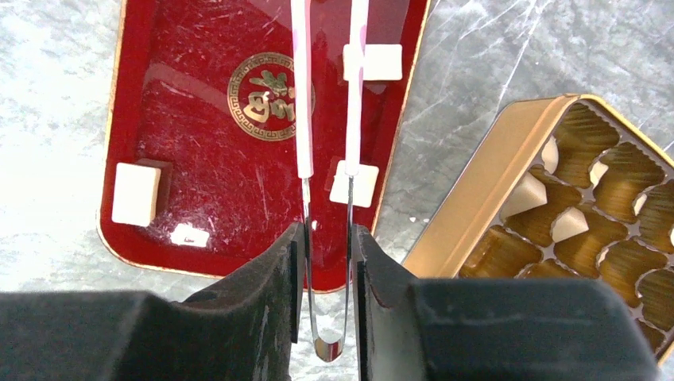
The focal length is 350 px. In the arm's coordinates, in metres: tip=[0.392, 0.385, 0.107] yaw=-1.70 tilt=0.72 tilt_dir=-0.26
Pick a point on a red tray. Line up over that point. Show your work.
Red tray: pixel (204, 51)
Spot straight below the gripper: (320, 196)
Offset right in the image ~ -0.071 m
Offset up in the image ~ 0.093 m
Image right, in the arm's axes = (cos(yaw), sin(yaw)) = (cos(-1.70), sin(-1.70)) = (-0.129, -0.992)
Image up, in the arm's axes = (-sin(yaw), cos(yaw)) = (0.992, -0.129)
Move = offset right * image right + offset up * image up = -0.071 * (-0.129, -0.992) + 0.093 * (0.992, -0.129) = (0.101, 0.058) m
Goal = tip + move = (0.392, 0.385) + (0.101, 0.058) = (0.493, 0.443) m
Length of the move = sqrt(0.101**2 + 0.058**2) = 0.116 m
Lined up before moving (within 0.02 m)? 0.116 >= 0.02, so no
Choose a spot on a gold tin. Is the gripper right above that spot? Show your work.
Gold tin: pixel (555, 210)
Spot straight below the gripper: (320, 196)
Offset right in the image ~ 0.147 m
Offset up in the image ~ -0.006 m
Image right, in the arm's axes = (cos(yaw), sin(yaw)) = (cos(-1.70), sin(-1.70)) = (-0.129, -0.992)
Image up, in the arm's axes = (-sin(yaw), cos(yaw)) = (0.992, -0.129)
Move = offset right * image right + offset up * image up = 0.147 * (-0.129, -0.992) + (-0.006) * (0.992, -0.129) = (-0.025, -0.145) m
Goal = tip + move = (0.392, 0.385) + (-0.025, -0.145) = (0.367, 0.240) m
Length of the move = sqrt((-0.025)**2 + (-0.145)**2) = 0.147 m
Lined up (within 0.02 m)? 0.147 >= 0.02, so no
